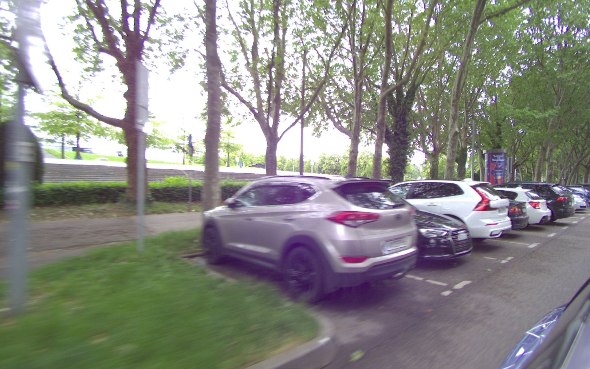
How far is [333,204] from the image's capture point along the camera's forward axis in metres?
3.80

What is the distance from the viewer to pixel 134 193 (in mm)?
12680

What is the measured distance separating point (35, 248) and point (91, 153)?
4908 centimetres

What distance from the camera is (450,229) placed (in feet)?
18.4

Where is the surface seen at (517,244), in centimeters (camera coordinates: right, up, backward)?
(568, -152, -764)

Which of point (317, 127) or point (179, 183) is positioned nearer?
point (179, 183)

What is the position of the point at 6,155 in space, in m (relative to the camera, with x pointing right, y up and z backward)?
(-10.46, 0.89, -11.21)

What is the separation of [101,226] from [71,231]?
34.6 inches

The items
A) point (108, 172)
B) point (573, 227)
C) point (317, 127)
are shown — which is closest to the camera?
point (573, 227)

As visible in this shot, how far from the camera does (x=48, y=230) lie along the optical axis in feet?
27.5

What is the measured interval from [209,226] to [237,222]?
4.17 ft

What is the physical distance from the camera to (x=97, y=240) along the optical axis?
7558 millimetres

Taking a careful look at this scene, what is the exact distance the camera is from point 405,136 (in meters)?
26.1

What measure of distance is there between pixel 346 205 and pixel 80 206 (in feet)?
39.5

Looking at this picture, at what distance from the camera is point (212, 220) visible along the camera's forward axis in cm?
592

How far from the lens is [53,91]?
4.23 meters

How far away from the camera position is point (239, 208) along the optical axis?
5250 millimetres

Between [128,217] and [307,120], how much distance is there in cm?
1573

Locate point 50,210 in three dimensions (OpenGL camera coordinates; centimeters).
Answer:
(-850, -101, -1076)

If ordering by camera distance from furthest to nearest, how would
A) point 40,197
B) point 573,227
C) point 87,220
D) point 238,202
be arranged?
point 40,197 → point 573,227 → point 87,220 → point 238,202

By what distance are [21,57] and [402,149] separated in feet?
85.4

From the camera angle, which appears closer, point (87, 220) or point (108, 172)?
point (87, 220)

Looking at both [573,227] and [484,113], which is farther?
[484,113]
